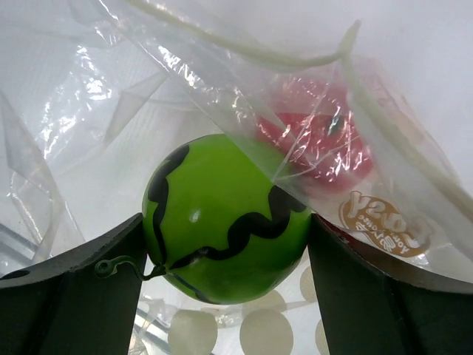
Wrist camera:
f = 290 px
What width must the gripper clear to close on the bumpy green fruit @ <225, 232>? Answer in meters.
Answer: 0.070 metres
